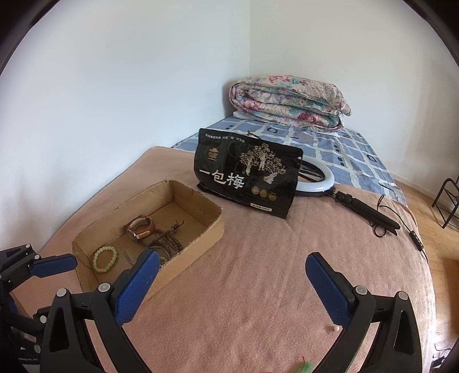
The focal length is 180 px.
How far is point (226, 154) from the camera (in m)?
0.369
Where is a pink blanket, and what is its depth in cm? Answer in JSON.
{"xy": [244, 308], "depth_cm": 22.0}
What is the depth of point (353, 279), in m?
0.238
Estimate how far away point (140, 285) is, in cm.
8.0
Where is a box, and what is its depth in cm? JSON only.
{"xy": [168, 201], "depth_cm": 38.6}
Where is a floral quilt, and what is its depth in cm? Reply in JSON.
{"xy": [301, 102], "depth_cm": 85.5}
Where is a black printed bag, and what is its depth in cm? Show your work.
Location: (251, 171)
Edges: (237, 202), (252, 137)
Apparent size = √((252 - 237)² + (202 - 137)²) = 67 px
Actual size ≈ 14.3 cm
Depth = focal length · actual size / apparent size = 180 · 14.3 / 67 = 38.4 cm
